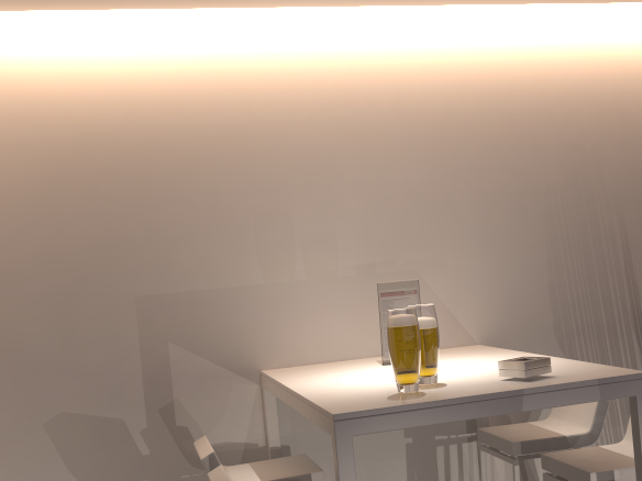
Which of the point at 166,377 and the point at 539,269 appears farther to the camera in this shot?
the point at 539,269

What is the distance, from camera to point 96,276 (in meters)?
4.08

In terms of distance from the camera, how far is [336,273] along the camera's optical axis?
4.28 metres

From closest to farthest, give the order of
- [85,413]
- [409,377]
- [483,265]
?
[409,377] → [85,413] → [483,265]

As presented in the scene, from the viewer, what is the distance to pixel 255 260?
4.21 metres

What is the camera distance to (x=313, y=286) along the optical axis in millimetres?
4257

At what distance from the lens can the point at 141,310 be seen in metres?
4.11

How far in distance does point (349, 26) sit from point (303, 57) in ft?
0.82

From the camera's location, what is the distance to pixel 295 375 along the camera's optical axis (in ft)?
12.7

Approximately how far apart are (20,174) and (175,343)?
3.01 feet

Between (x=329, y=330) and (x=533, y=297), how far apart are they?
3.20 feet

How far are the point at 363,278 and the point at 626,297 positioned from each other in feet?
4.26

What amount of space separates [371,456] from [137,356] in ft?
3.59

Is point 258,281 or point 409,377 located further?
point 258,281

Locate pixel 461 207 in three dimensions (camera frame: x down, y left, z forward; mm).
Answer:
(-153, -637, 4405)

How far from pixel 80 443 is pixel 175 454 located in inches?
14.9

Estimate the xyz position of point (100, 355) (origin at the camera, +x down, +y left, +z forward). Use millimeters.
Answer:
(471, 896, 4071)

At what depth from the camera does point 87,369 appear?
4.06 m

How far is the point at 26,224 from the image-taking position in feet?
13.3

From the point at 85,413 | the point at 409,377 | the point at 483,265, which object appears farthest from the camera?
the point at 483,265

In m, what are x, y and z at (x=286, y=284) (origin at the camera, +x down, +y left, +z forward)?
(0.19, 0.15, 4.23)

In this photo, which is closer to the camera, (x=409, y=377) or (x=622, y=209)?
(x=409, y=377)

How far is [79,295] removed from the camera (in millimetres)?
4067
